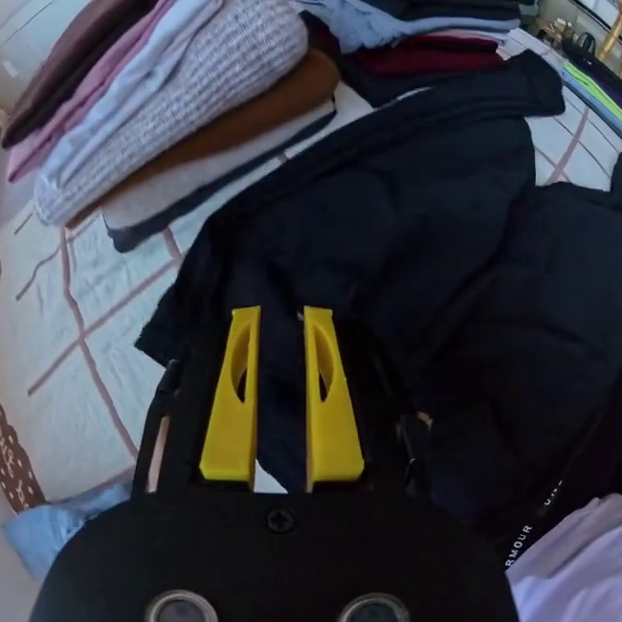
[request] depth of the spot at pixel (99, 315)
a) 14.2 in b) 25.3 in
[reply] a) 14.2 in
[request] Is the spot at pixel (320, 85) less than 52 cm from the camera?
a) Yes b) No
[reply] a) Yes
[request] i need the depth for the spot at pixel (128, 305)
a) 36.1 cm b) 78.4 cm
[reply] a) 36.1 cm
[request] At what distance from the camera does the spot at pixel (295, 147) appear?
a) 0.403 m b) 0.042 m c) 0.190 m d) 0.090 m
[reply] a) 0.403 m
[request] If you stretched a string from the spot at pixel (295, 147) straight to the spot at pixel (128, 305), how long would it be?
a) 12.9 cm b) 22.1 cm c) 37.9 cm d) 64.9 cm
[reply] c) 37.9 cm
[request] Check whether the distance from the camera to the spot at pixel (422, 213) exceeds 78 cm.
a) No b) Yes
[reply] a) No
